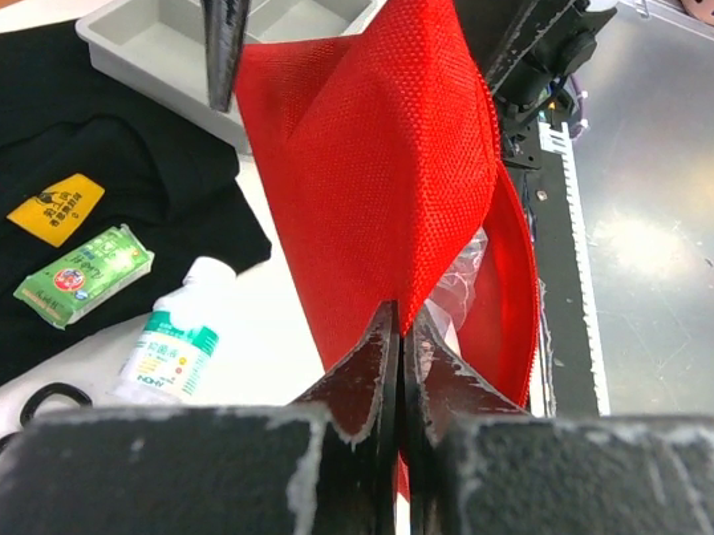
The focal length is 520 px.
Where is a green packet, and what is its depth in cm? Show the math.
Position in the image: (100, 268)
Opposite edges: (70, 252), (100, 302)
Size in the image = sqrt((100 - 70)^2 + (302 - 252)^2) = 58 px
True size: about 3.5 cm
Distance = focal length * true size / size in the image = 520 * 3.5 / 58 = 31.4 cm
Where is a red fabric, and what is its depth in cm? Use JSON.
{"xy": [373, 133], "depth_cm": 12.4}
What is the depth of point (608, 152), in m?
0.597
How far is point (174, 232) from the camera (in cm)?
35.7
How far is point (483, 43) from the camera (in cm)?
15.6
